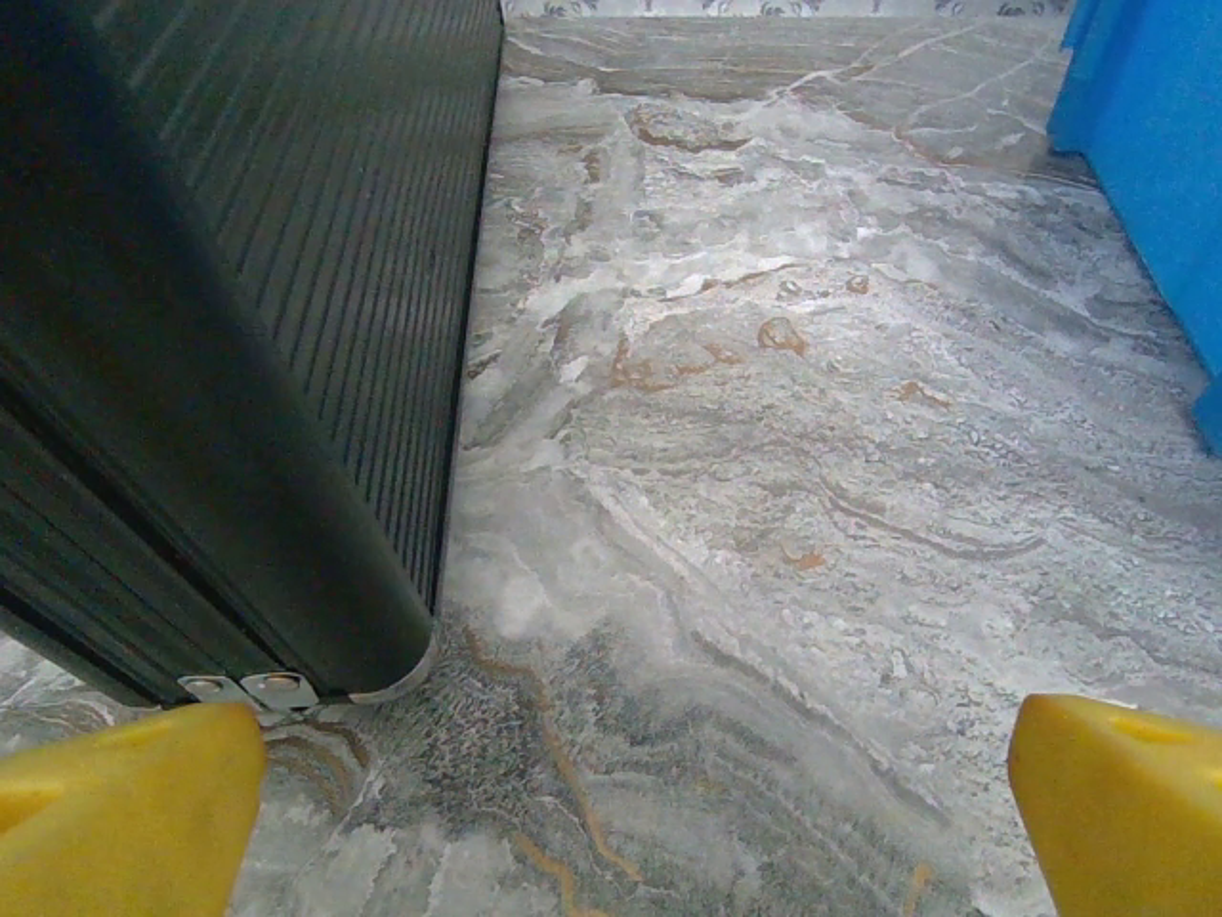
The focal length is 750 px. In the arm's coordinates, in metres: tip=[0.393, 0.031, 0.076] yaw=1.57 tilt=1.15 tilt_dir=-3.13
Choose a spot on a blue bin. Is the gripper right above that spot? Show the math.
Blue bin: at (1138, 106)
Going straight down, the gripper lands at: (646, 857)
Error right in the image ≈ 0.151 m
Error up in the image ≈ 0.188 m
Image right, in the arm's axes = (cos(yaw), sin(yaw)) = (cos(1.57), sin(1.57)) = (0.001, 1.000)
Image up, in the arm's axes = (-sin(yaw), cos(yaw)) = (-1.000, 0.001)
Move = error right * image right + error up * image up = 0.151 * (0.001, 1.000) + 0.188 * (-1.000, 0.001) = (-0.188, 0.151) m
Goal = tip + move = (0.393, 0.031) + (-0.188, 0.151) = (0.205, 0.182) m
Length of the move = sqrt((-0.188)^2 + 0.151^2) = 0.241 m
Lined up (within 0.02 m)? 0.241 >= 0.02, so no
